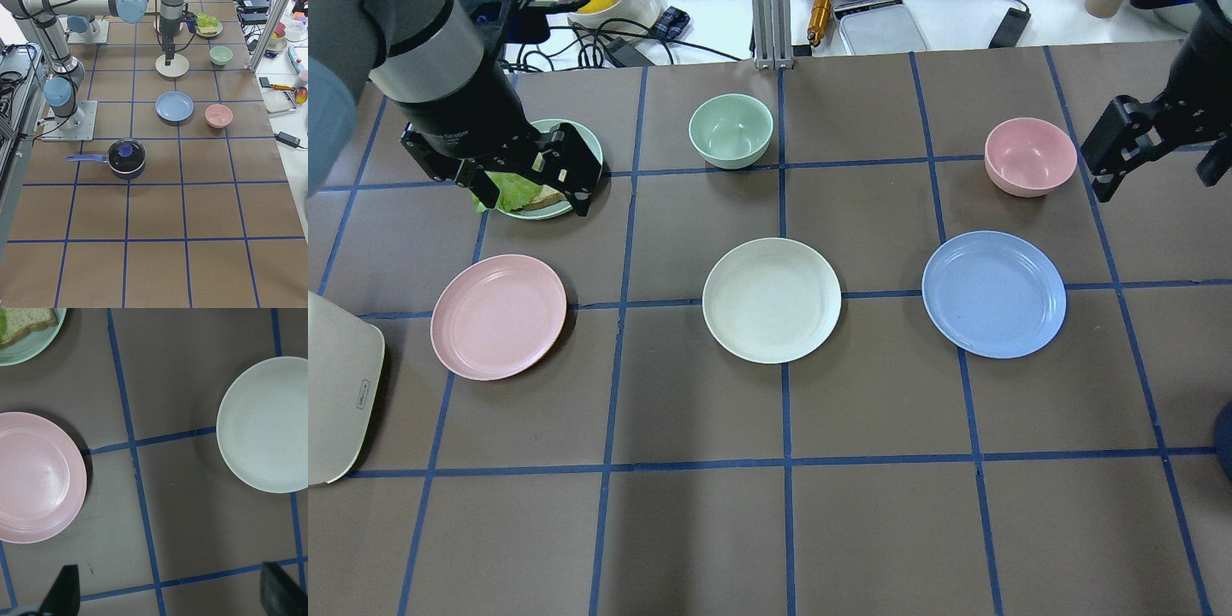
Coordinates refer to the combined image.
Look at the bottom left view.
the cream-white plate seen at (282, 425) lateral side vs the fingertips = right
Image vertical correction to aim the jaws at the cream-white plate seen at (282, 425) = up
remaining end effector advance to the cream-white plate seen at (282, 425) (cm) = 31.5
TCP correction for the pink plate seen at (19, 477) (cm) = left by 21.4 / up by 0.0
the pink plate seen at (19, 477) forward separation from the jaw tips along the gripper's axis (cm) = 31.2
